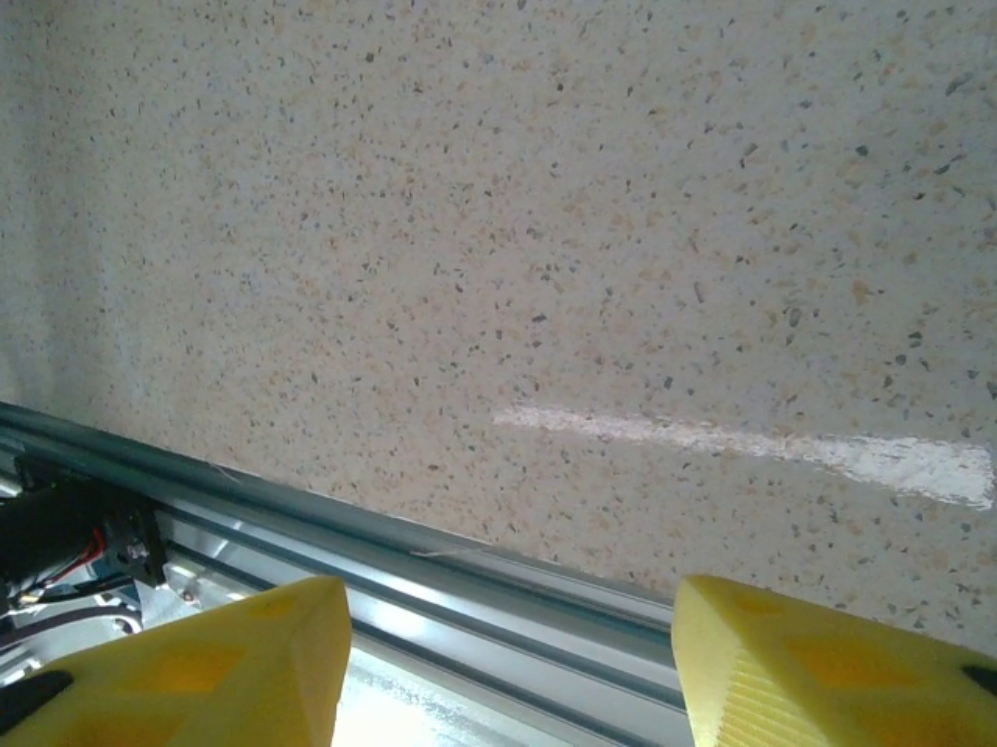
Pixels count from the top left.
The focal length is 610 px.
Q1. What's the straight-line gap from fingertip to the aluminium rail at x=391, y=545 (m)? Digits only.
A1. 0.214

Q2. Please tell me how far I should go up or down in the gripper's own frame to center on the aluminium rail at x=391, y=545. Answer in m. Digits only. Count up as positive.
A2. -0.130

